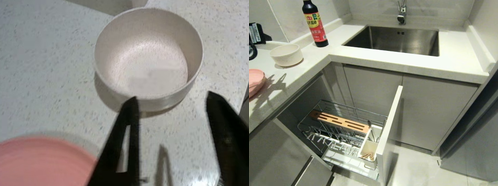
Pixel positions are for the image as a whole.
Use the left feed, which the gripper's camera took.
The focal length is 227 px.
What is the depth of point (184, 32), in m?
0.238
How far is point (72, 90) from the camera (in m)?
0.259
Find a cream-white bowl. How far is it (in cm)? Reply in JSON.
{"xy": [148, 56], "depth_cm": 26.7}
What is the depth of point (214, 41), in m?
0.279
